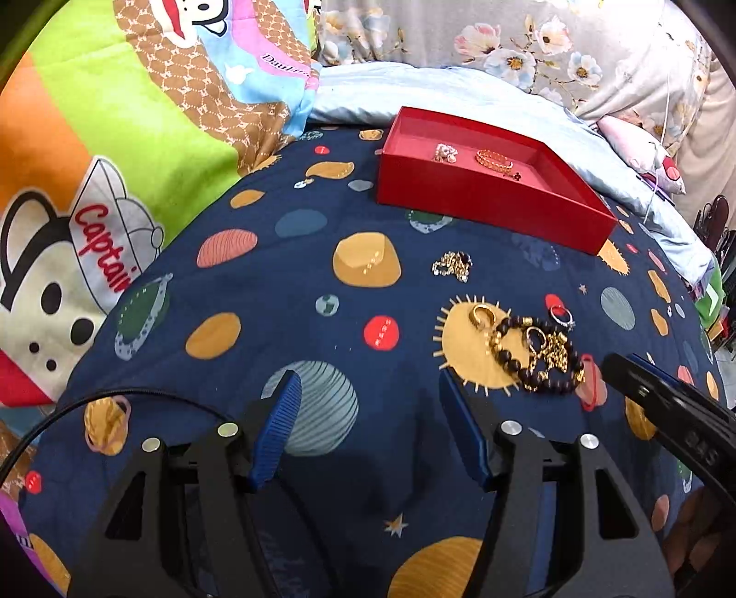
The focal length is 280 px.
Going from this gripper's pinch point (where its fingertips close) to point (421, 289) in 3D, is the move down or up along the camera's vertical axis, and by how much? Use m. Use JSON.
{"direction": "up", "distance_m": 0.041}

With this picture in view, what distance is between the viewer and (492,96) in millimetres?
696

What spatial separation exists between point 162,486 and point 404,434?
0.338 feet

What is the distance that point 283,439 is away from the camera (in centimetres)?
9.0

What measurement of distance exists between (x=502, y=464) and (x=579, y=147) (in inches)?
31.16

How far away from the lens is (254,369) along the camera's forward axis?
5.24 inches

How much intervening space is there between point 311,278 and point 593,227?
0.849 feet

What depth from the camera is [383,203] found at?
238 millimetres

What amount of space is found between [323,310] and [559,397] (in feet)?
0.496

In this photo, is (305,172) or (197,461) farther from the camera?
(305,172)

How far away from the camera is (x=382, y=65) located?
0.781 meters

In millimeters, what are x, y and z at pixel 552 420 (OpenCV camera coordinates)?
(104, 68, 124)

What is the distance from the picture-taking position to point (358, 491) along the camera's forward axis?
0.102 meters

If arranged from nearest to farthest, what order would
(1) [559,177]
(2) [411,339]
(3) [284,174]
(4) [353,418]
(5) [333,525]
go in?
(5) [333,525] < (4) [353,418] < (2) [411,339] < (3) [284,174] < (1) [559,177]

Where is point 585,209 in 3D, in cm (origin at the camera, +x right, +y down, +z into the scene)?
(19.6, -8.1, 19.1)

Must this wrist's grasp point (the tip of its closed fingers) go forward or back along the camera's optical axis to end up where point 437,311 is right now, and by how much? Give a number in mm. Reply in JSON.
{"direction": "forward", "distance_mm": 38}

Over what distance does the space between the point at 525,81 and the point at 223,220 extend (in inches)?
49.92

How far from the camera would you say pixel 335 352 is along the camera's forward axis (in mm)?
145

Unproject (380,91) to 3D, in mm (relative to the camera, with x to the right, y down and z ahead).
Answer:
(24, -414, 453)

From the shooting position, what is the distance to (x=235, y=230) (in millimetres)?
206

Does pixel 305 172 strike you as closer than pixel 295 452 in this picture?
No

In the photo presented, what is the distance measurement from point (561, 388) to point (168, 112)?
1.316ft

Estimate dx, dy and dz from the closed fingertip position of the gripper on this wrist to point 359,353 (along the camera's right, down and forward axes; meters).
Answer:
(-0.004, -0.007, 0.016)

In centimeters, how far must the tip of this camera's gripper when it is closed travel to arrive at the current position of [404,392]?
2.1

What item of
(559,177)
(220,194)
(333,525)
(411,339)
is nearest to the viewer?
(333,525)

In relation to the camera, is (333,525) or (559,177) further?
(559,177)

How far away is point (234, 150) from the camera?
25.5 cm
